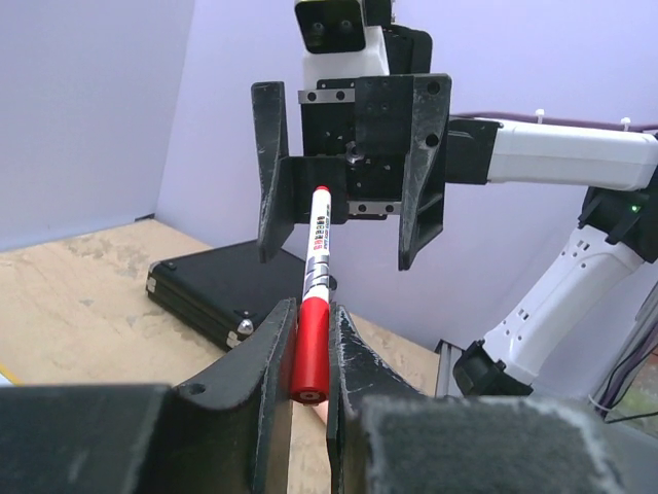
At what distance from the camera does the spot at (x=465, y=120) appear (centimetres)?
I'd say 34.0 centimetres.
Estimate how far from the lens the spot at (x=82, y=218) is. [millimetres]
About 784 millimetres.
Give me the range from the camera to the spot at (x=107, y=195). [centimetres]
Estimated at 81.9 centimetres.
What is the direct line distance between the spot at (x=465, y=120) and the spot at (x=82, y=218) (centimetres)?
Straight line: 75.6 centimetres.
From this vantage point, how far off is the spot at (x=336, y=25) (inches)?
9.9 inches or so.
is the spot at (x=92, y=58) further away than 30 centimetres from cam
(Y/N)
Y.
